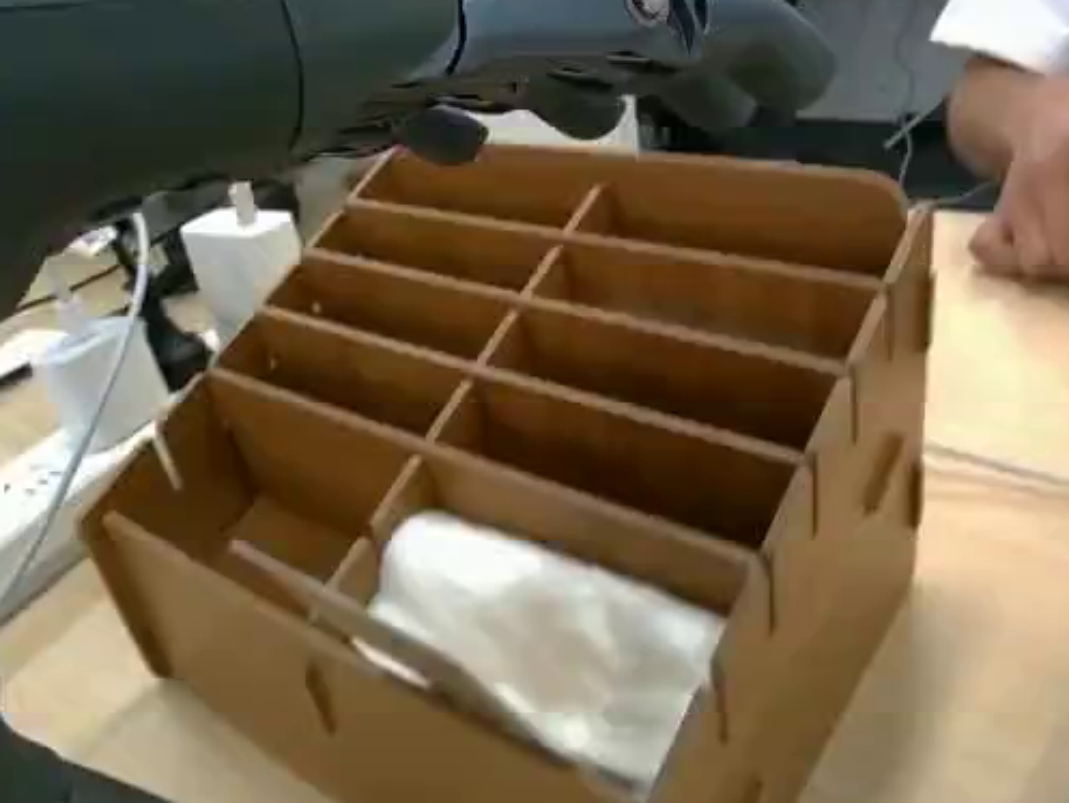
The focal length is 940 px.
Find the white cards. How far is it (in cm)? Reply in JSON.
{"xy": [551, 644], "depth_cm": 21.0}
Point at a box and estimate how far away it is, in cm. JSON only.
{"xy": [833, 442], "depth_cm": 21.4}
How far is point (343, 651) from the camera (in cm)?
22.1
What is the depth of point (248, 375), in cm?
32.0
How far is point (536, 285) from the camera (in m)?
0.275
